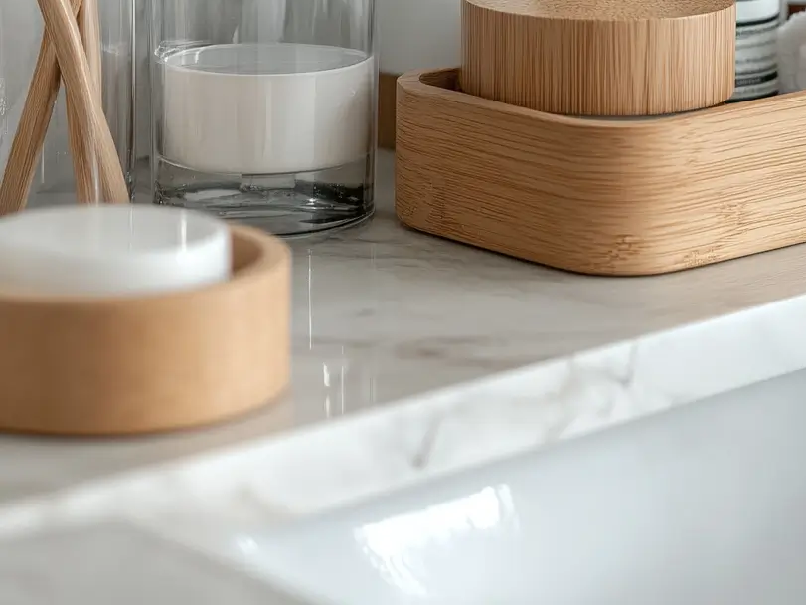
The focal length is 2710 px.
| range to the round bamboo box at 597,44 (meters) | 0.937 |
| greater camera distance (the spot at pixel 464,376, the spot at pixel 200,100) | spot at pixel 200,100 |
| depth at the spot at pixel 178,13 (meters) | 0.993 |
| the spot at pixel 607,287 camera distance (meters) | 0.915 |
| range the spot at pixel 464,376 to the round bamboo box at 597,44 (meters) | 0.147 |
